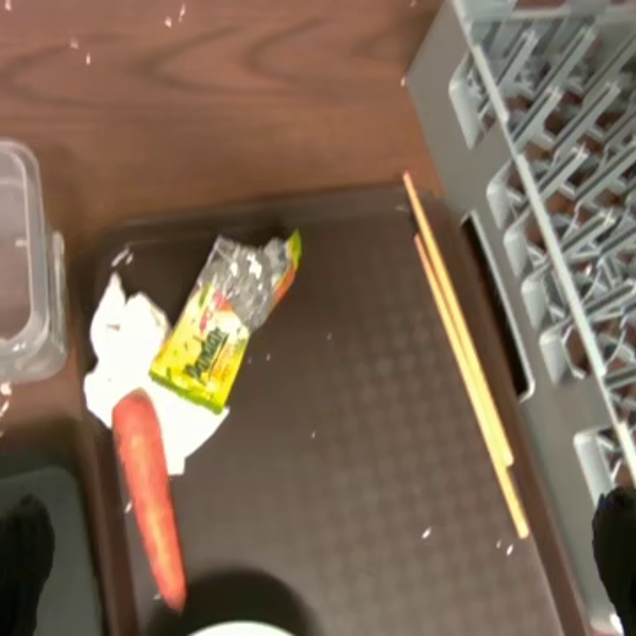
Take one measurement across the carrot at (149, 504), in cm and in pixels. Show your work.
True span: about 13.0 cm
Edges: (131, 392), (166, 603)
Span in pixels = sqrt((166 - 131)^2 + (603 - 392)^2) = 214 px
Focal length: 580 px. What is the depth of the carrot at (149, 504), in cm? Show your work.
Depth = focal length * true span / span in pixels = 580 * 13.0 / 214 = 35.2 cm
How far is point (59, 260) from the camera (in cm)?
39.8
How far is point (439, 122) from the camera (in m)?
0.479
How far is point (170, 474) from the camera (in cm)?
37.8
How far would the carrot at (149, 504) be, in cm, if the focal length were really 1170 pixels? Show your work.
Depth = focal length * true span / span in pixels = 1170 * 13.0 / 214 = 71.1 cm
